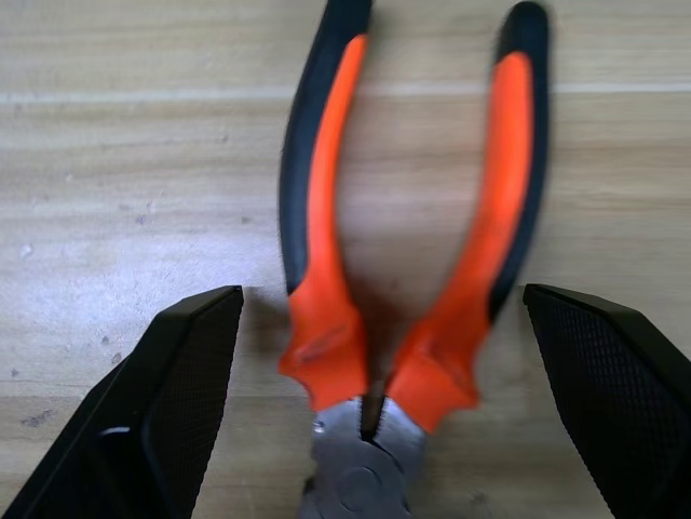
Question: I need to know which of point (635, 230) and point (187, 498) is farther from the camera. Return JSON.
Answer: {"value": "point (635, 230)"}

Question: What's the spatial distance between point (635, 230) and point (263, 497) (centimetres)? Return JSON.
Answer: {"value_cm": 11.6}

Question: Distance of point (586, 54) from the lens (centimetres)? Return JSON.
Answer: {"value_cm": 11.4}

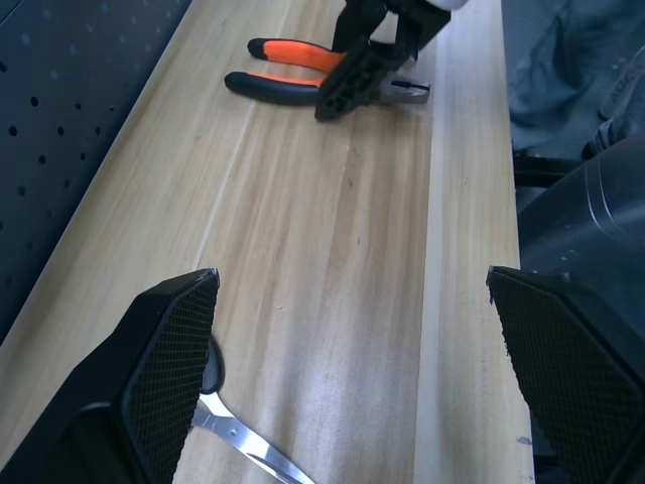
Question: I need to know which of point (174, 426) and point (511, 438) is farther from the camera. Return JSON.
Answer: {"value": "point (511, 438)"}

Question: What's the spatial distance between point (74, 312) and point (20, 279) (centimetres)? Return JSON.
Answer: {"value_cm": 4.2}

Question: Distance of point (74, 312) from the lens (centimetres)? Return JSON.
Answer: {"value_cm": 23.3}

